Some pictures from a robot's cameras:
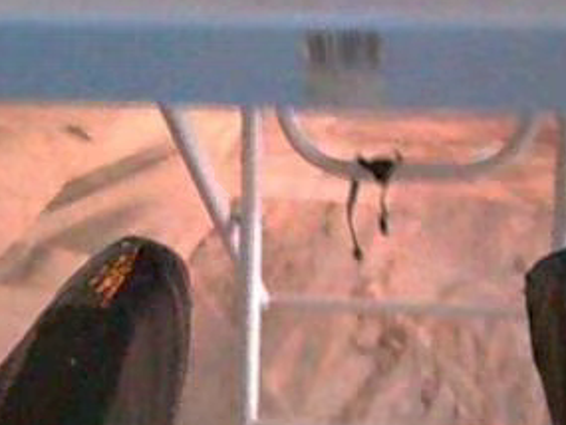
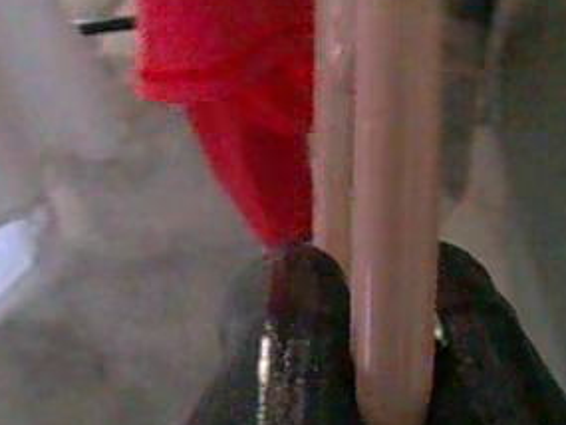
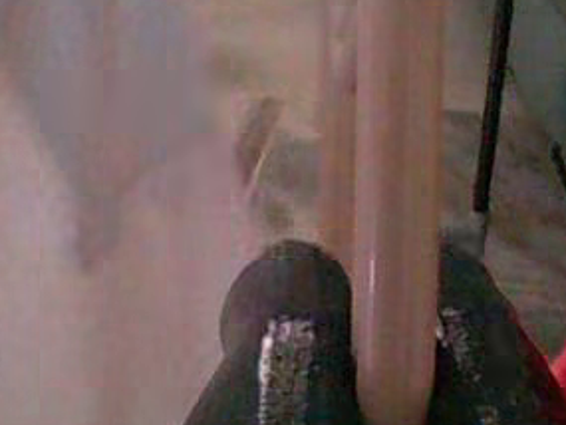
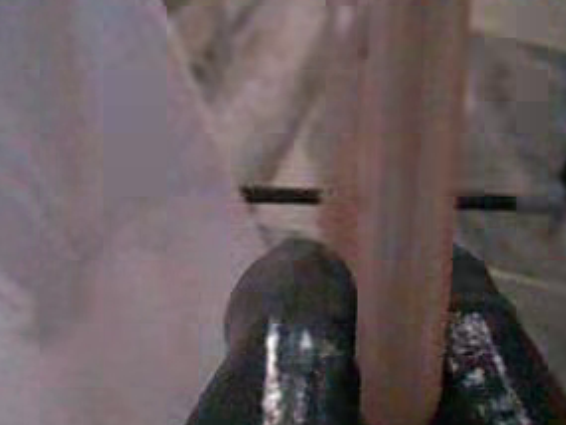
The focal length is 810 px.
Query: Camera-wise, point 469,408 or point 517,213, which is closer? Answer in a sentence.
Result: Comparing point 469,408 with point 517,213, the nearer to the camera is point 469,408.
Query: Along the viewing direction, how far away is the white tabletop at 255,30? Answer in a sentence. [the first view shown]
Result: The white tabletop at 255,30 has a depth from the camera of 31.1cm.
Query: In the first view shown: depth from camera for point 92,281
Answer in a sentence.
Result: The distance between the camera and point 92,281 comes out to 8.2cm.
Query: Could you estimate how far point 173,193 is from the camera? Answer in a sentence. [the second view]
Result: As far as I can tell, point 173,193 is 85.8cm from the camera.
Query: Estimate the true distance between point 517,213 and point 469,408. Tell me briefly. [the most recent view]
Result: The Euclidean distance from point 517,213 to point 469,408 measures 85.0cm.
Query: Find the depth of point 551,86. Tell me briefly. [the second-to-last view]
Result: The estimated depth of point 551,86 from the camera is 91.2cm.
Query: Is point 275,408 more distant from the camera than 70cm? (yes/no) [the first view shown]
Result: Yes
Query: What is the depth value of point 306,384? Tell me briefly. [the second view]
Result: The distance between the lens and point 306,384 is 6.3cm.
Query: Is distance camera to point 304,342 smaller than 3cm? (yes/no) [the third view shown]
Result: No
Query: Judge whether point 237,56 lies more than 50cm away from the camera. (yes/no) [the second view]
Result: No
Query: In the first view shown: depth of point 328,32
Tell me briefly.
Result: Measured from the camera, point 328,32 is 30.6cm away.
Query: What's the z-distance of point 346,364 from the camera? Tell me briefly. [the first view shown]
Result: The estimated depth of point 346,364 from the camera is 113.2cm.
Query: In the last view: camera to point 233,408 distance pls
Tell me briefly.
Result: From the lens, point 233,408 is about 6.1cm away.
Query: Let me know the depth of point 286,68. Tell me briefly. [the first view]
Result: Point 286,68 appears at a camera distance of 31.8cm.
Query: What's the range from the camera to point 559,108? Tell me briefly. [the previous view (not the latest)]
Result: Point 559,108 lies at roughly 91.2cm from the camera.
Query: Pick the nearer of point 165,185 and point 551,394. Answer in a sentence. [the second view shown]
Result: From the camera's viewpoint, the closer of point 165,185 and point 551,394 is point 551,394.
